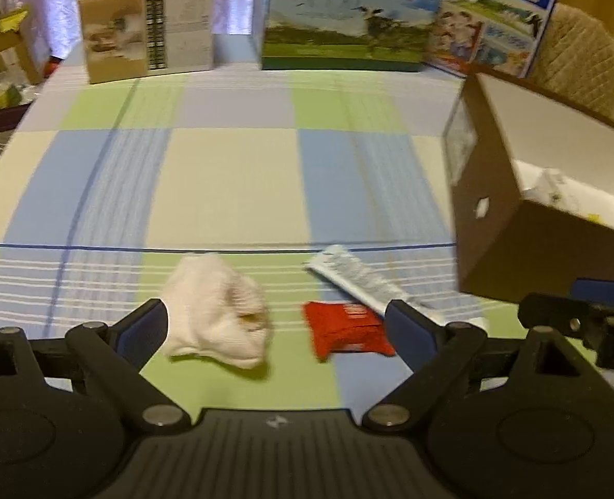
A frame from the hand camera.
Check whether the checked tablecloth seen at (231,187) lies at a greater depth than the crumpled white cloth seen at (218,314). (yes/no) yes
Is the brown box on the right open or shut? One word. Open
Which one is closer to the lens, pixel (426,49) or the red packet seen at (347,333), in this image? the red packet seen at (347,333)
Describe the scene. A table with a checked cloth in blue, green and cream holds a pale crumpled cloth, a small red packet and a long white item. A brown box with a white inside stands on the right, and more boxes line the far edge. Dark gripper fingers show at the bottom of the view.
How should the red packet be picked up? Pinch it gently across its middle.
From this vantage point, how far off is pixel (287,405)? 252 millimetres
Report the point-to-point distance between pixel (546,349) and the crumpled white cloth seen at (218,314). 185 millimetres
